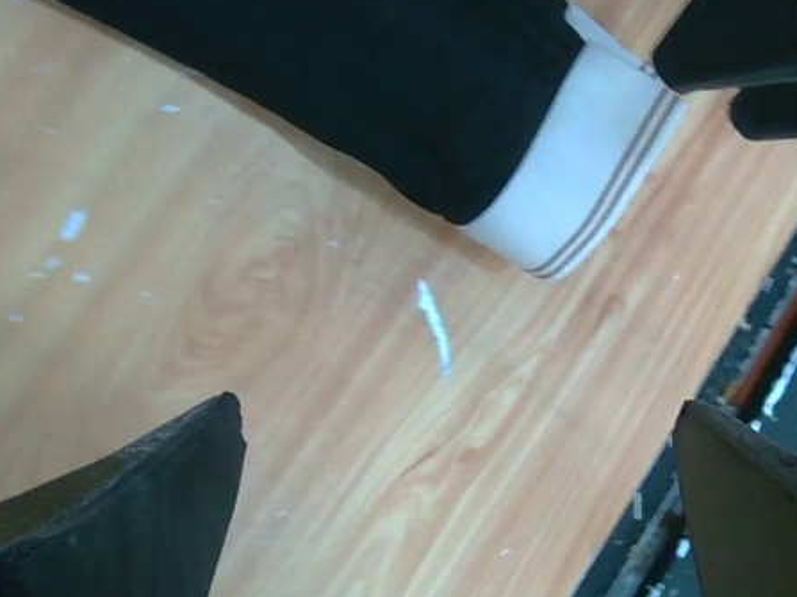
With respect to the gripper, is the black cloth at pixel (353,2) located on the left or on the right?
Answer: Left, that's it.
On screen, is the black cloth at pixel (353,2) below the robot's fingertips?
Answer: No.
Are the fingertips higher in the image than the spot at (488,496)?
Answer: Yes.
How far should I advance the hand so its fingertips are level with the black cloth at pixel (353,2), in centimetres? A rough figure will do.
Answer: About 11 centimetres.
